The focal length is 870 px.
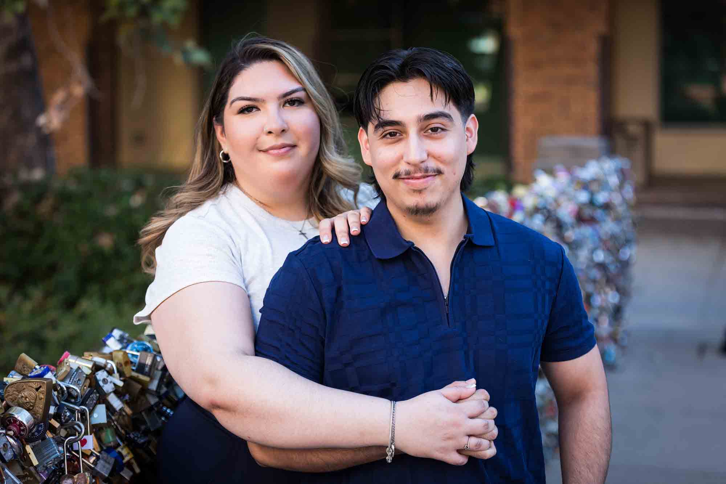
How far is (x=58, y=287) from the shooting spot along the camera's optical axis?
264 inches

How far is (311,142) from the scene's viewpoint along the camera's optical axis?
2.80 meters

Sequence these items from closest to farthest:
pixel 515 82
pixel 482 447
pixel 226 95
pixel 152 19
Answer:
pixel 482 447
pixel 226 95
pixel 152 19
pixel 515 82

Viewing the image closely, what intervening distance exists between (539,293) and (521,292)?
0.20ft

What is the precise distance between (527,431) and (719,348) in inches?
183

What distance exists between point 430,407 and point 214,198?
1.09m

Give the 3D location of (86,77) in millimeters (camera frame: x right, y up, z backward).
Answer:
(-2283, 1361, -7191)

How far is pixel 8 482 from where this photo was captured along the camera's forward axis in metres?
2.04

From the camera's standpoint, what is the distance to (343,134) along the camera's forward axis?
325 cm

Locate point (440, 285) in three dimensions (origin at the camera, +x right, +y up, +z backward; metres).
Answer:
(0.20, -0.11, -2.23)

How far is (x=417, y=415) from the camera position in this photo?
2059 mm

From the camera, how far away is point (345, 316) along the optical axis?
2.16m

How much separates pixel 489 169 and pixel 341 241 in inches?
407

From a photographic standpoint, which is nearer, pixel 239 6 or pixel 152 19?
pixel 152 19

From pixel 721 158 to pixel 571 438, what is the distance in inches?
428

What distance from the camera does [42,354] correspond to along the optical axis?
5.66 m

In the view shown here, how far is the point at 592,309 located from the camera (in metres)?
5.21

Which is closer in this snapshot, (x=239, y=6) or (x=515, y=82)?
(x=515, y=82)

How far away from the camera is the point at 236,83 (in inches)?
107

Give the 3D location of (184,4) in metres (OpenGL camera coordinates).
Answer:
(-1.30, 1.73, -6.34)

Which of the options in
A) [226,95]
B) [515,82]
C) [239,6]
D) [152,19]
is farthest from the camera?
[239,6]

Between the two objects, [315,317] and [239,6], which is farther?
[239,6]

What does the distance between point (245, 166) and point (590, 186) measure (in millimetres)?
3499
